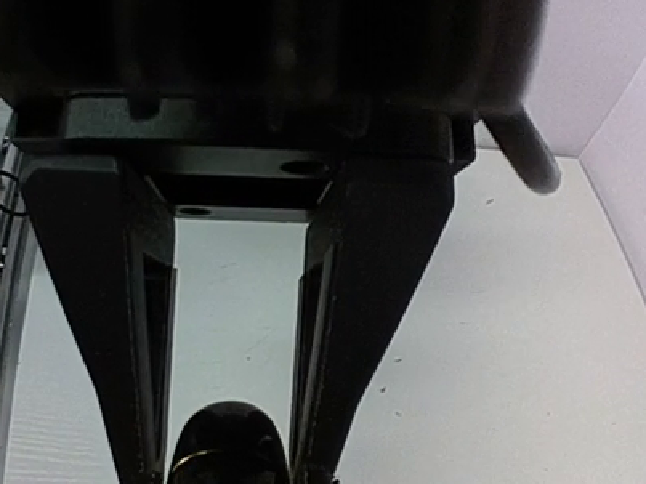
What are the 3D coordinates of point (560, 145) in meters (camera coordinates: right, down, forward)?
(0.347, -0.135, 0.745)

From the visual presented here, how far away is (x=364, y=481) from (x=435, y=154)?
396 mm

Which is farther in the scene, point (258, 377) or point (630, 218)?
point (630, 218)

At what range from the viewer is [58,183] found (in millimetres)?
87

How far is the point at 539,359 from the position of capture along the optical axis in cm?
54.4

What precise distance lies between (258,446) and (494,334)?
49.7 cm

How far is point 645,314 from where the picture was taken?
2.032ft

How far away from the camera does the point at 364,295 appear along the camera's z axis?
98 mm

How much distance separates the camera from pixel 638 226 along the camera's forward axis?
0.664m

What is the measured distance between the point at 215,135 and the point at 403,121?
34mm

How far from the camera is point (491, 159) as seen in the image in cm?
71.2

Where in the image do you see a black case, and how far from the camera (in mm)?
(230,483), 84 mm

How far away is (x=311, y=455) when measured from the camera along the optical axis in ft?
0.332

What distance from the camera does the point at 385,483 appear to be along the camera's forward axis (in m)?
0.434

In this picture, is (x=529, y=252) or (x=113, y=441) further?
(x=529, y=252)

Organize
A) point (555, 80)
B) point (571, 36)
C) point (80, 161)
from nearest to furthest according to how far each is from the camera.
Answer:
point (80, 161) < point (571, 36) < point (555, 80)

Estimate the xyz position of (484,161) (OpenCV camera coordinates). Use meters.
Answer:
(0.216, -0.104, 0.707)

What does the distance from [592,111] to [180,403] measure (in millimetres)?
639
